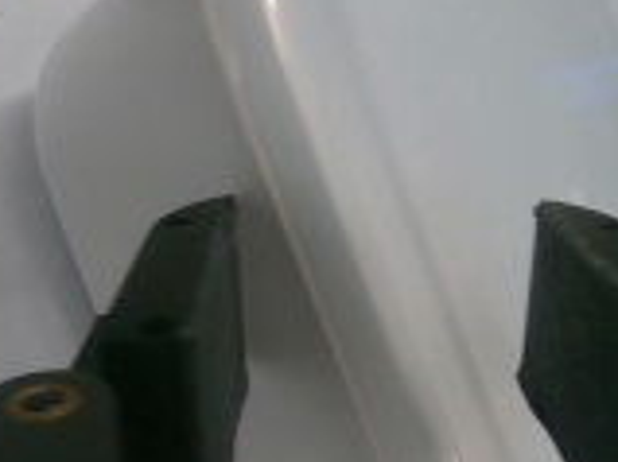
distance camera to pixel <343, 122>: 9.7 cm.
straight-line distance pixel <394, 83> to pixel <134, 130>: 3.6 cm.
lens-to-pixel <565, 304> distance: 8.7 cm.
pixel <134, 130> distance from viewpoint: 11.6 cm.
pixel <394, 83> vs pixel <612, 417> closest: Pixel <612, 417>.
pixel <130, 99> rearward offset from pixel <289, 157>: 2.4 cm.
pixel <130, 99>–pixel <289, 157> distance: 3.4 cm.
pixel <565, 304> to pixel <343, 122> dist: 3.2 cm.
